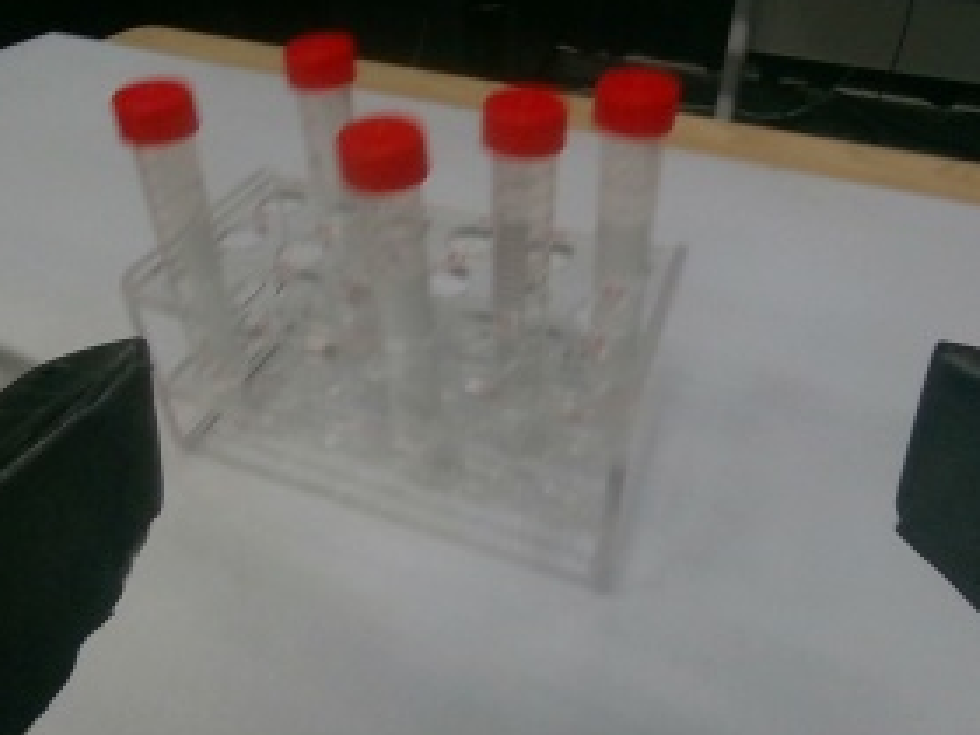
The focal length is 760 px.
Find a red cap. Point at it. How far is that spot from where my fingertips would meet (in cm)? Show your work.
Where the fingertips would meet: pixel (510, 369), depth ≈ 11.2 cm
Red cap: pixel (638, 89), depth ≈ 18.8 cm
Forward = object depth - fingertip depth = 18.8 - 11.2 = 7.6 cm
Right of the fingertips ≈ 3.8 cm
Down from the fingertips ≈ -6.5 cm
Distance = sqrt(forward^2 + right^2 + down^2) = sqrt(7.6^2 + 3.8^2 + (-6.5)^2) = 10.7 cm
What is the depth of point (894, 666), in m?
0.199
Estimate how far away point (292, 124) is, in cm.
48.8
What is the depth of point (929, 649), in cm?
20.2
